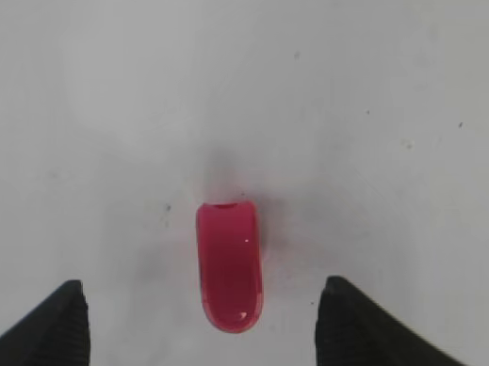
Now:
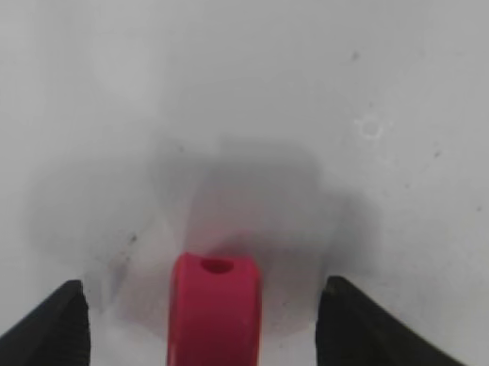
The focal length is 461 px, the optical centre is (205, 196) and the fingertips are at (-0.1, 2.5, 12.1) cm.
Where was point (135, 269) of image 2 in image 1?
[172, 228]
